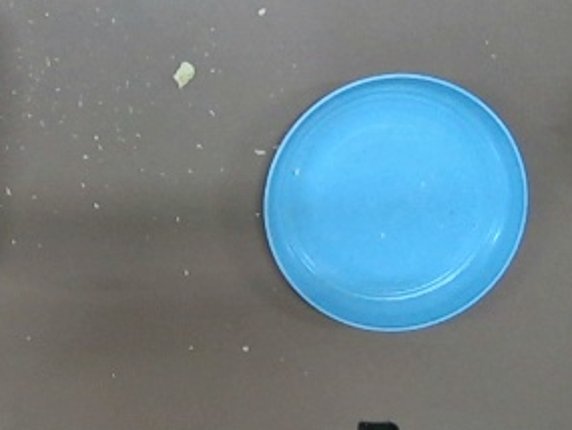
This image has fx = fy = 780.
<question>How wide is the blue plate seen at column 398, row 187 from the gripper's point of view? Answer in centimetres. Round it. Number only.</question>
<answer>20</answer>
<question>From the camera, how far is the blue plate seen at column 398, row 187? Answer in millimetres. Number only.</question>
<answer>604</answer>
